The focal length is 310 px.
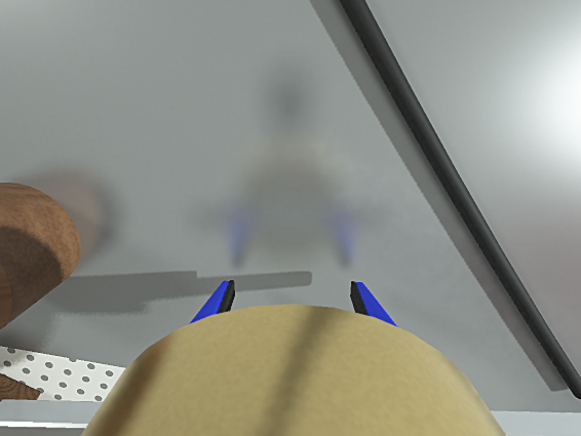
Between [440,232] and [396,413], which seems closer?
[396,413]

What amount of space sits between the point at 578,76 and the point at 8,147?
0.212m

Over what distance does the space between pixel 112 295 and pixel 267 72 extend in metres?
0.118

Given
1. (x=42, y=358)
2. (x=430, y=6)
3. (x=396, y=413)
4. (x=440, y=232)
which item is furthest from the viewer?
(x=42, y=358)

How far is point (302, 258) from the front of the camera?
133mm

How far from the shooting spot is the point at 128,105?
11.2cm

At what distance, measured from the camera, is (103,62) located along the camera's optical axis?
10.6 cm

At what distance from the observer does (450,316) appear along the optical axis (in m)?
0.144

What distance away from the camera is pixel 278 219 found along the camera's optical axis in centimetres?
12.7

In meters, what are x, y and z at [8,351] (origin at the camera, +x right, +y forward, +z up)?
(-0.141, 0.151, -0.066)

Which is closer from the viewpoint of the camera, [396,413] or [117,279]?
[396,413]

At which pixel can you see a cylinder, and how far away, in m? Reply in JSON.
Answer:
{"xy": [6, 255], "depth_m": 0.097}

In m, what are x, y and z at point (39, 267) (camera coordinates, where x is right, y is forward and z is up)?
(-0.090, 0.109, -0.018)

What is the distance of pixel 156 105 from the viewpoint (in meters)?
0.112

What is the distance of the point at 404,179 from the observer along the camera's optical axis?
4.80 inches

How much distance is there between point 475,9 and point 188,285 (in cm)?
15.1

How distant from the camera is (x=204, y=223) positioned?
128mm

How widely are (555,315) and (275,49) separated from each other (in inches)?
6.53
